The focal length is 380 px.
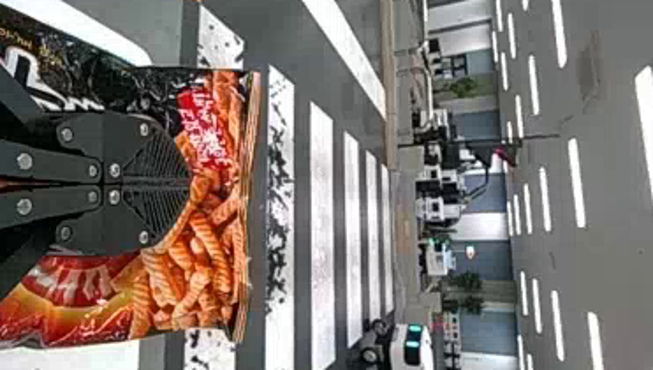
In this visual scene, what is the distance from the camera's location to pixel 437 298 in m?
7.898

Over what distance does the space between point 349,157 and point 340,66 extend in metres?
0.997

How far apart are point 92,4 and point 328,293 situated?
274.3cm

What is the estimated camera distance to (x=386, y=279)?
18.556 feet

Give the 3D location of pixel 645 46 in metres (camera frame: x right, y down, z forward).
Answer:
(2.760, -1.202, 3.404)

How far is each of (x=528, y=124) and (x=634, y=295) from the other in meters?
5.655

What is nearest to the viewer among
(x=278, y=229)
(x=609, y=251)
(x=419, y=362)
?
(x=278, y=229)

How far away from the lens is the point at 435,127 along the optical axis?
8.670 meters

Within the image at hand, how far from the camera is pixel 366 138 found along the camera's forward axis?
5.091 metres

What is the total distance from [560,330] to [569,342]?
613 millimetres

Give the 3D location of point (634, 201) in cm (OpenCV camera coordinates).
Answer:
(295.4, 16.1, 376.5)

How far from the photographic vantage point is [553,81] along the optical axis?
648.7 cm

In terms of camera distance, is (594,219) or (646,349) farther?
(594,219)

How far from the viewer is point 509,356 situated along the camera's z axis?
12945 mm

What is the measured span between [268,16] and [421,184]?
694.5cm

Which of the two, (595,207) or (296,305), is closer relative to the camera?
(296,305)

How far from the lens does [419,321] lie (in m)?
6.162

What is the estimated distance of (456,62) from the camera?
14.819m

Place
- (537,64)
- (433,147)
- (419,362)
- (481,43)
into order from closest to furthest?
(419,362), (537,64), (433,147), (481,43)

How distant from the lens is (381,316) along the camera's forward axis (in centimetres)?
526.5

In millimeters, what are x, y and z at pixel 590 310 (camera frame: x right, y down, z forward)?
(3583, 1715, 5309)

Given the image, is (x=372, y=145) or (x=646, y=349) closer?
(x=646, y=349)

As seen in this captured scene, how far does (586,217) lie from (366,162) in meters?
3.059
